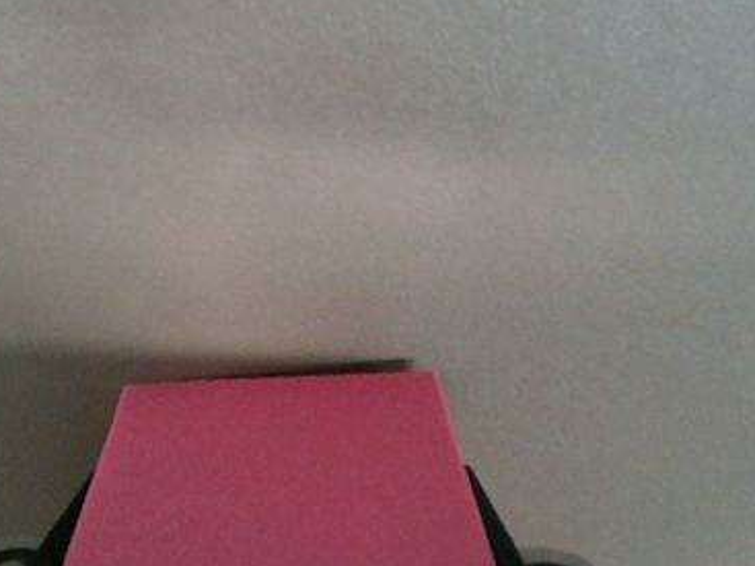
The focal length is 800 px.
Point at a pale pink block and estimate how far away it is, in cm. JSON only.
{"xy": [280, 548], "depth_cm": 11.1}
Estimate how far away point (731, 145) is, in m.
0.152
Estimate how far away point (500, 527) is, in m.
0.129
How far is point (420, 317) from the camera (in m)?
0.155
